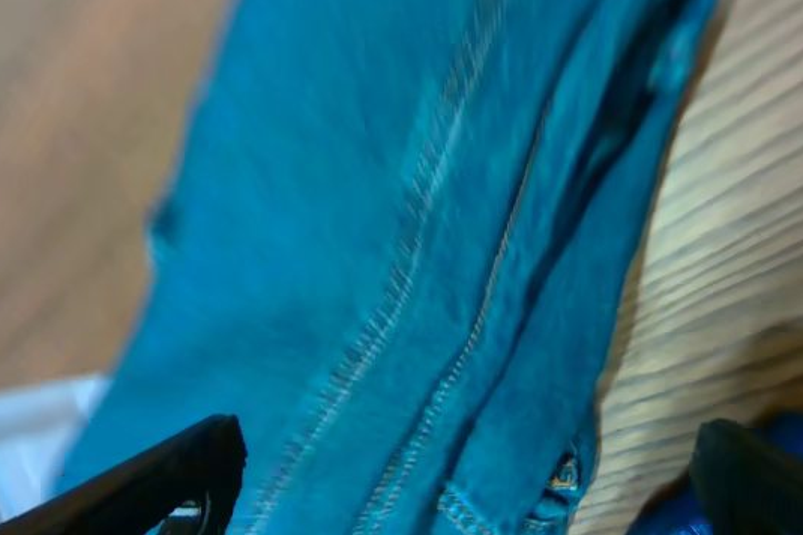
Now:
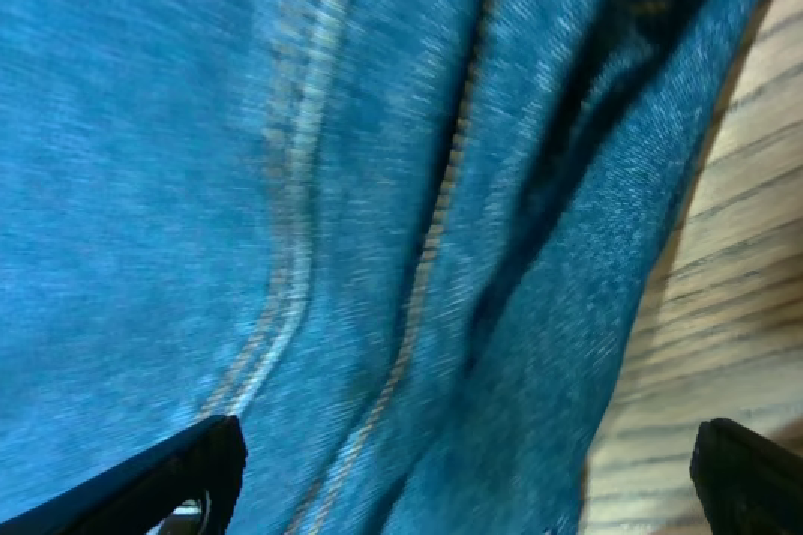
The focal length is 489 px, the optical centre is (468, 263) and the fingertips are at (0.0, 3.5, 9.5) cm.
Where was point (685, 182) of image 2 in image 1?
[651, 203]
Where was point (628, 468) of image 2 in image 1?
[626, 408]
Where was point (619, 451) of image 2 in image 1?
[619, 395]
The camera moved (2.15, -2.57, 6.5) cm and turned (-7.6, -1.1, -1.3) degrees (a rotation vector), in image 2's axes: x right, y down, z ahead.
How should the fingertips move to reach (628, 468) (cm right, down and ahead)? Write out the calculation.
Match in image 1: (626, 408)
Lens distortion: small
With the camera's turn undone = (626, 408) rotated by (7.6, 1.1, 1.3) degrees = (629, 344)
Disparity in y = 344 - 468 = -124 px
Pixels from centre = 344 - 263 = 81 px
Depth = (focal length * move down - pixels from centre * move ahead) / disparity = (489 * (-2.57) - 81 * 6.5) / (-124) = (-1256.73 - 526.5) / (-124) = -1783.23 / (-124) = 14.4 cm
Right of the camera = (x - centre x) * depth / focal length = (628 - 468) * 14.4 / 489 = 4.7 cm
Down from the camera = (y - centre y) * depth / focal length = (468 - 263) * 14.4 / 489 = 6.0 cm
From the fingertips = (right, down, depth) - fingertips = (4.7, 6.0, 14.4) - (0.0, 3.5, 9.5) = (4.7, 2.5, 4.9) cm
Between the fingers? no
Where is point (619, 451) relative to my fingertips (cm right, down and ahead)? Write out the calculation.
Match in image 1: (619, 395)
Lens distortion: small
With the camera's turn undone = (619, 395) rotated by (7.6, 1.1, 1.3) degrees = (623, 331)
Disparity in y = 331 - 451 = -120 px
Pixels from centre = 331 - 263 = 68 px
Depth = (focal length * move down - pixels from centre * move ahead) / disparity = (489 * (-2.57) - 68 * 6.5) / (-120) = (-1256.73 - 442) / (-120) = -1698.73 / (-120) = 14.2 cm
Right of the camera = (x - centre x) * depth / focal length = (619 - 468) * 14.2 / 489 = 4.4 cm
Down from the camera = (y - centre y) * depth / focal length = (451 - 263) * 14.2 / 489 = 5.5 cm
From the fingertips = (right, down, depth) - fingertips = (4.4, 5.5, 14.2) - (0.0, 3.5, 9.5) = (4.4, 2.0, 4.7) cm
Between the fingers? no
